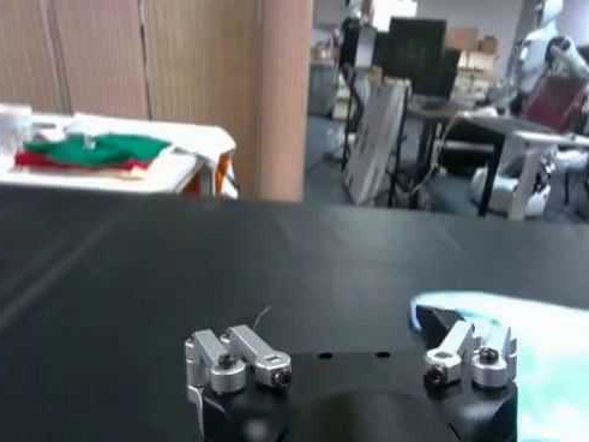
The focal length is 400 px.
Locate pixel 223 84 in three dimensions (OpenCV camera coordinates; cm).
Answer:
(-32.2, -62.8, 185.3)

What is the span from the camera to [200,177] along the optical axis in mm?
1263

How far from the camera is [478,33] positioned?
623.9 centimetres

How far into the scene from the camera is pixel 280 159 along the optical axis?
1.796 meters

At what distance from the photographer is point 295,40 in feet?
4.905

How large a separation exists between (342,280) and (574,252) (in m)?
0.397

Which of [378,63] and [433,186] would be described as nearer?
[378,63]

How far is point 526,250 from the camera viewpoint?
58.5 centimetres

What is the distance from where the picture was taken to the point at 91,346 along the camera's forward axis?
37.3 cm

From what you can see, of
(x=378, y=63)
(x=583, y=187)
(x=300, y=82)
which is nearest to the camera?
(x=300, y=82)

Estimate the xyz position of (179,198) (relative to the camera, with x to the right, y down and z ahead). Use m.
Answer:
(-0.195, -0.038, 0.694)

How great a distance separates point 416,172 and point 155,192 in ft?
6.537

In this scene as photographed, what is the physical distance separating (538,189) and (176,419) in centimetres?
212.8

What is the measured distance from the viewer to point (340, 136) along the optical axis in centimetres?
427.8

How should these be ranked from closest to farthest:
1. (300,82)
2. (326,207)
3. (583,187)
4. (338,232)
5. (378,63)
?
(338,232) → (326,207) → (300,82) → (378,63) → (583,187)

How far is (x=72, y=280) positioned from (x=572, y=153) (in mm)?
2334

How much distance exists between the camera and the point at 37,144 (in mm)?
758

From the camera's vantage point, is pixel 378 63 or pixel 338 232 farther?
pixel 378 63

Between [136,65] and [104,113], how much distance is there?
31.8 cm

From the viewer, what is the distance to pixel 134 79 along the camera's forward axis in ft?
5.690

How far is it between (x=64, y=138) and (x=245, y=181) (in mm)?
1258

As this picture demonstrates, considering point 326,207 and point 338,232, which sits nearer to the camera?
point 338,232

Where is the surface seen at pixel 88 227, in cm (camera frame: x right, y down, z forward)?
(-28.9, 0.9, 58.2)
